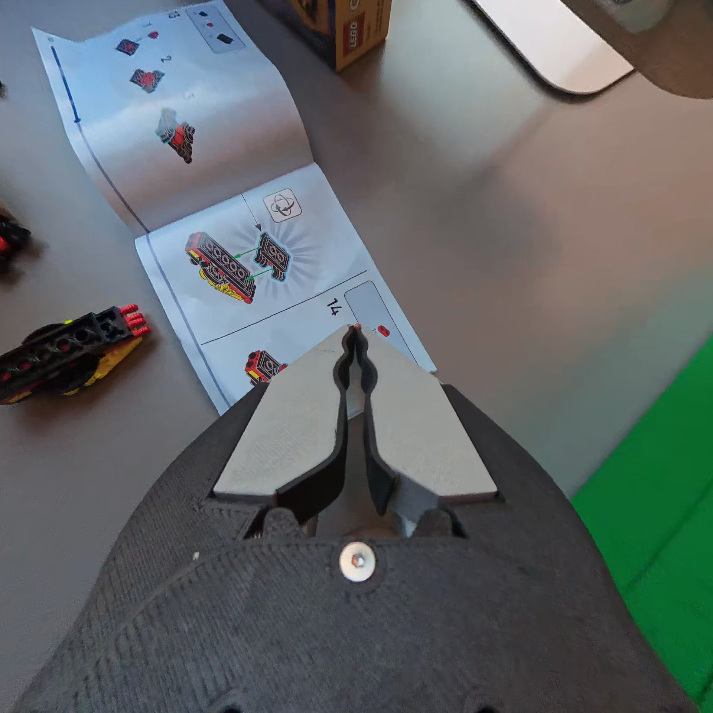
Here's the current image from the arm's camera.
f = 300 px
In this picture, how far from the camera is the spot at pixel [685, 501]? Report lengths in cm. 10.2
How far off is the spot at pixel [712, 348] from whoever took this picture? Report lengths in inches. 6.2
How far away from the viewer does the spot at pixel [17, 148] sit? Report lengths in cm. 15.9
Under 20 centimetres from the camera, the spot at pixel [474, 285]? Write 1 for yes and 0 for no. 1
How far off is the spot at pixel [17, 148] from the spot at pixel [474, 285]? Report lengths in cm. 25.5
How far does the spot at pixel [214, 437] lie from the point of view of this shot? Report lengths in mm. 77
